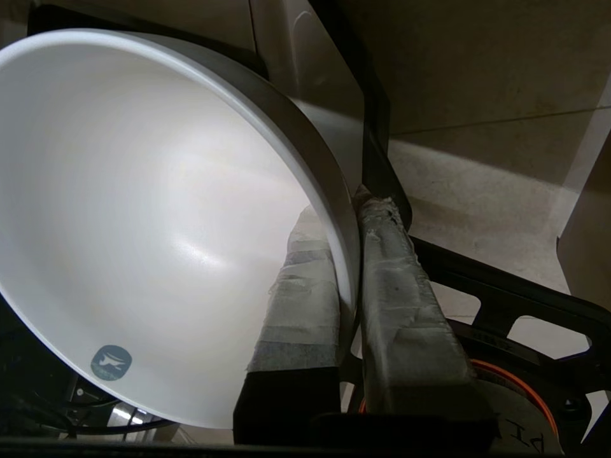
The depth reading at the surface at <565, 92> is 51.7cm.
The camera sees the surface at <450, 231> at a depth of 65.4cm.
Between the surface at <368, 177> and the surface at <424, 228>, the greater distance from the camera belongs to the surface at <424, 228>.
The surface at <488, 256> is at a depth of 65.3cm.
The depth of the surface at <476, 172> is 59.9cm.
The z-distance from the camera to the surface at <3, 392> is 62.4cm.
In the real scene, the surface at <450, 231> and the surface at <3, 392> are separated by 73.7cm, point to point.
